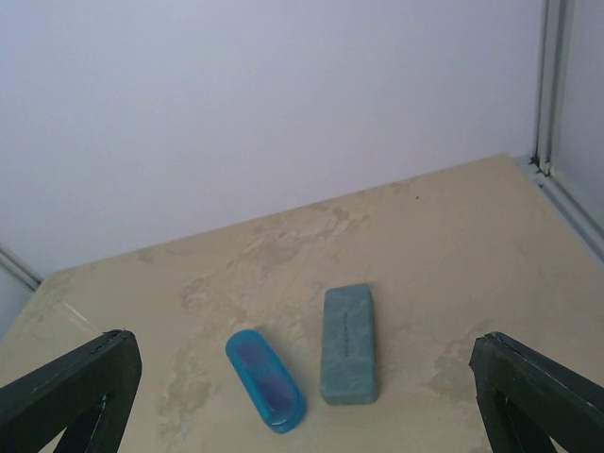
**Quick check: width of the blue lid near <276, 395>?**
Approximately 55 millimeters.

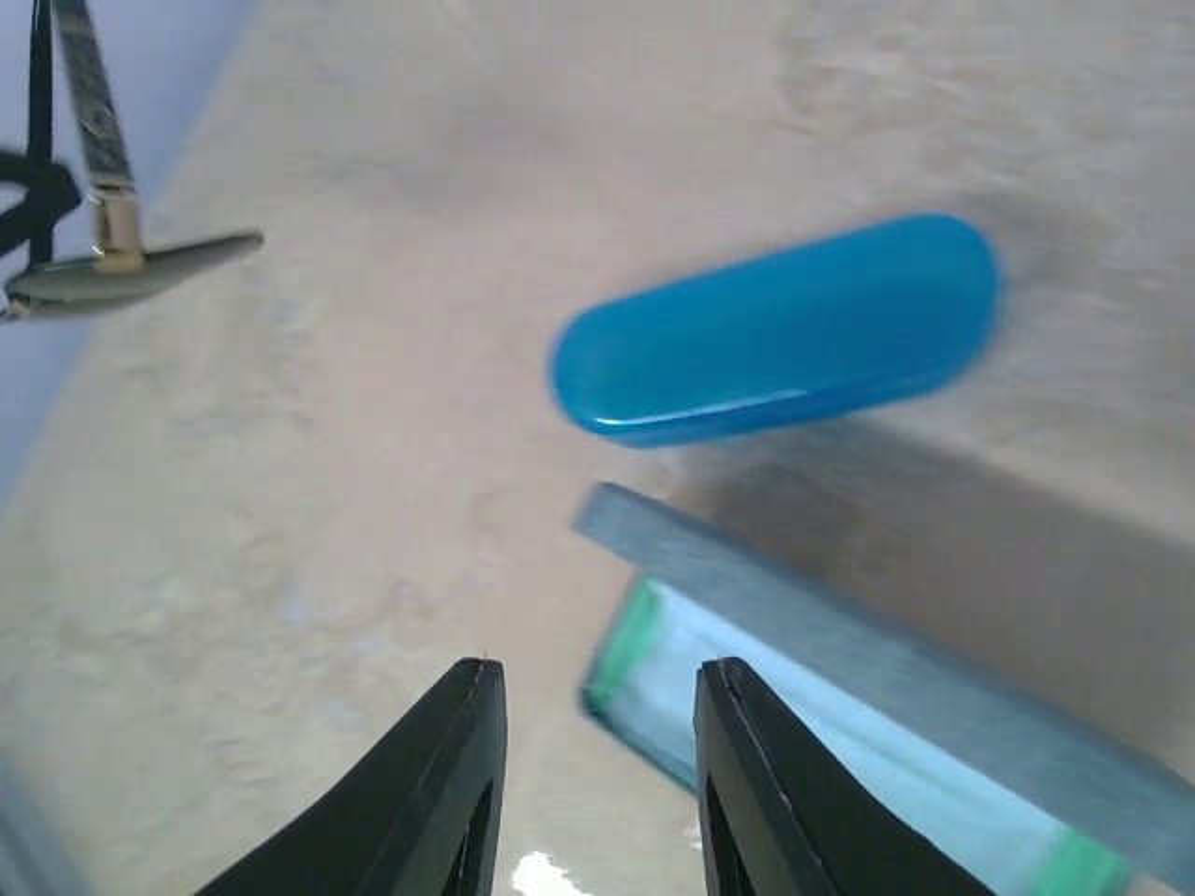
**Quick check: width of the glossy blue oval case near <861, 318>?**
Approximately 59 millimeters.

